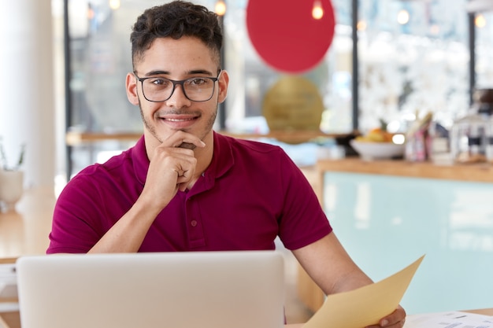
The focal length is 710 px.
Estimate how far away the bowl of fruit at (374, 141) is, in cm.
379.1
